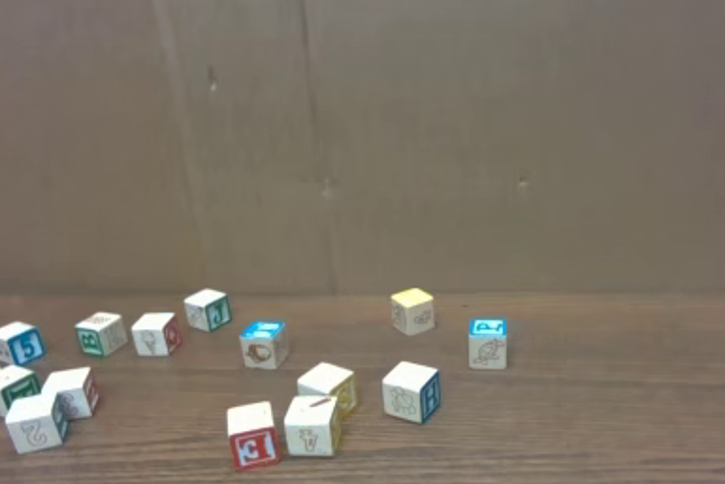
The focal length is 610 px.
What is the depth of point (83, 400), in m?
0.463
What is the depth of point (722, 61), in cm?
49.1
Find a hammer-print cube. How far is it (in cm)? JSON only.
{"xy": [19, 349], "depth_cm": 54.4}
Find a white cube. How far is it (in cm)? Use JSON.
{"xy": [413, 379], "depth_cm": 43.2}
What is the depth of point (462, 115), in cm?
54.6
